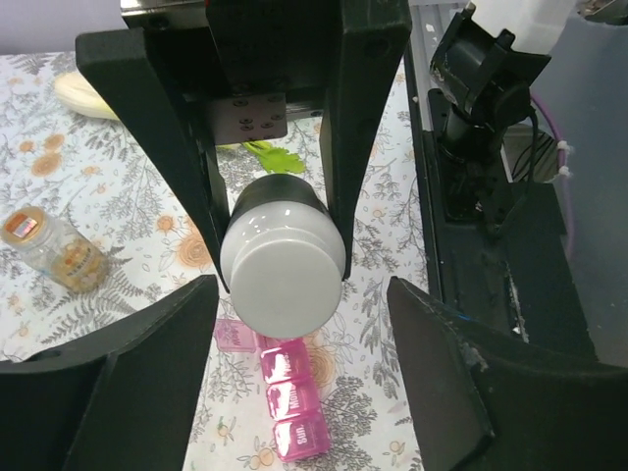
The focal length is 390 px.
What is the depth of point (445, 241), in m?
0.386
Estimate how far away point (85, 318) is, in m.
0.381
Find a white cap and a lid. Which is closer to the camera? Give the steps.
White cap: at (282, 255), depth ≈ 12.7 cm
Lid: at (23, 226), depth ≈ 32.5 cm
Depths: 12.7 < 32.5
Answer: white cap
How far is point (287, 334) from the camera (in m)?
0.137
